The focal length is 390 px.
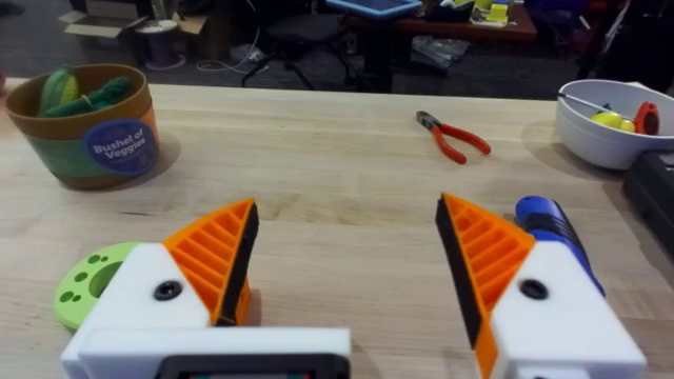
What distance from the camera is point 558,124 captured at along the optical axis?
50.7cm

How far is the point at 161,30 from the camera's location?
296.8cm

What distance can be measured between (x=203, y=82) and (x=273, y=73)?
20.38 inches

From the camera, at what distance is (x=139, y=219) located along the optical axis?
403 mm

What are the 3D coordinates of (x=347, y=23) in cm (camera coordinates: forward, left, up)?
(141.7, -2.0, 59.1)

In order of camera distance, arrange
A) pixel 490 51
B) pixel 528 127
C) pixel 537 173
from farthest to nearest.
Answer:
pixel 490 51 > pixel 528 127 > pixel 537 173

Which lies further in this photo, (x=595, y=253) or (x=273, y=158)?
(x=273, y=158)

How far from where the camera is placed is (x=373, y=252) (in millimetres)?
375

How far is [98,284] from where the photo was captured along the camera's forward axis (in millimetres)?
326

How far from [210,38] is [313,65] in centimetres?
85.7

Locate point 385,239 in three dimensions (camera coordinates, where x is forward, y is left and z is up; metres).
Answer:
(0.388, -0.045, -0.056)

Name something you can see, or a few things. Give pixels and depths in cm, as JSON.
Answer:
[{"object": "bucket", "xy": [90, 126], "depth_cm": 38.3}, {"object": "blue screwdriver", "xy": [547, 222], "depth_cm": 36.0}]

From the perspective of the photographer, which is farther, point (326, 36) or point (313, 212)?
point (326, 36)

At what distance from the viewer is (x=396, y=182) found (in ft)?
1.514

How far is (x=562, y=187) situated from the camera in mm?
459

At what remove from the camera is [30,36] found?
3515 mm

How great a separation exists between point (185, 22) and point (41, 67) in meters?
1.163

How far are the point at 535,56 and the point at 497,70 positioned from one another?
528mm
